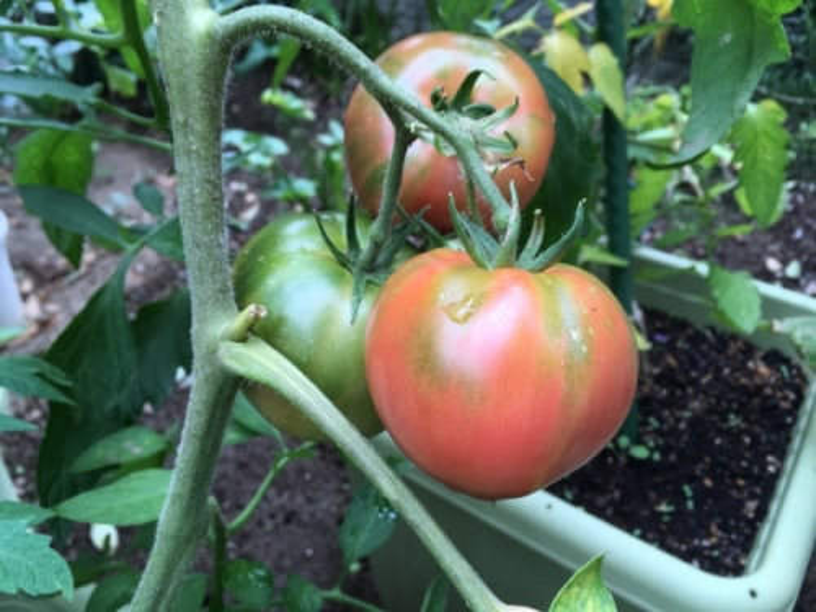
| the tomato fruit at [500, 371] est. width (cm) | 7.5 |
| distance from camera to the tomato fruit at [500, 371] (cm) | 34.8 |
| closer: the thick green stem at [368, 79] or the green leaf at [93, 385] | thick green stem |
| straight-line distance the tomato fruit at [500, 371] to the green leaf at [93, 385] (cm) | 24.7 |
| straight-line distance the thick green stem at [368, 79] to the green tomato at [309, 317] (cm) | 8.5 |
